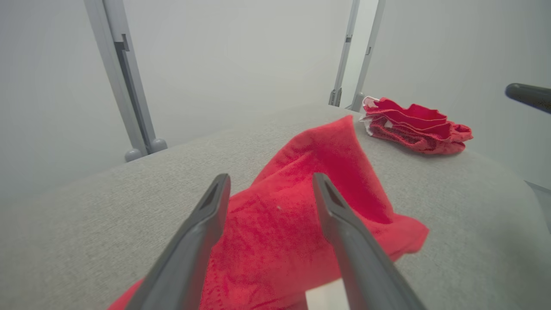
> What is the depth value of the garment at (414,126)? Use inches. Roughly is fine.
13 in
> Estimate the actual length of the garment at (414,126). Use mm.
156 mm
